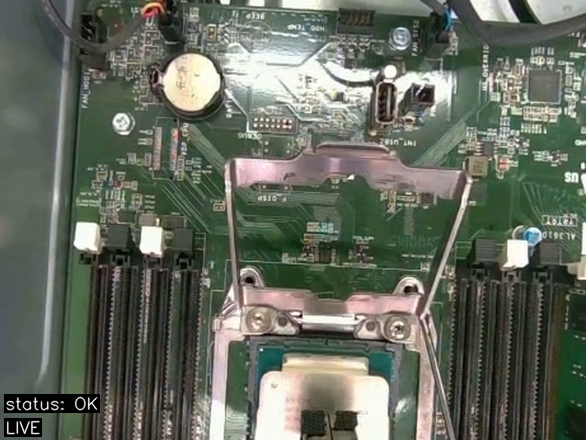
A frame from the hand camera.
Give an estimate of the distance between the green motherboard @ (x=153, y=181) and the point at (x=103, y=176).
0.017 metres

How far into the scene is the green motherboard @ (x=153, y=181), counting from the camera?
0.176 metres

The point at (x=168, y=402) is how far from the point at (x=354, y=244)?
0.083 metres

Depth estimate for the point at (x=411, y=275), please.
0.173 metres

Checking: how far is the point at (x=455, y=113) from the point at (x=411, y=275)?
0.059 metres

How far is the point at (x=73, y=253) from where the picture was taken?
0.173 metres

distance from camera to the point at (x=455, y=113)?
0.176 metres

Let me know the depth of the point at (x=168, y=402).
0.170 metres

